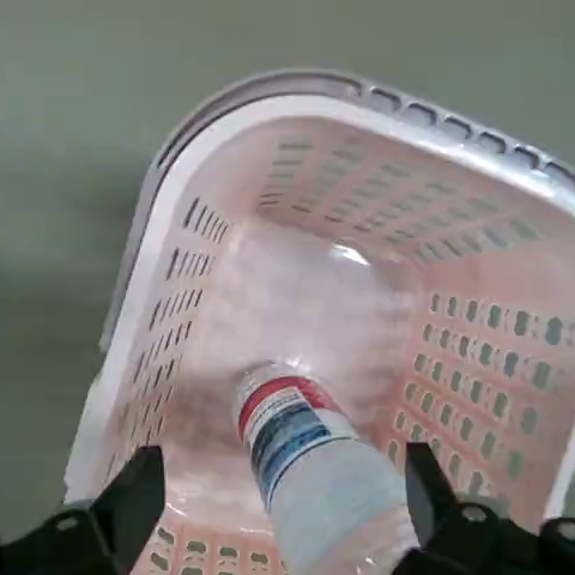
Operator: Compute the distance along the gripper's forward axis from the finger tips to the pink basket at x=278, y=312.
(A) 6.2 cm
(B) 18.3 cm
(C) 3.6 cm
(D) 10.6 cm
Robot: B
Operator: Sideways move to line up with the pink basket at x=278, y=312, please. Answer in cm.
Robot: Left: 1.8 cm
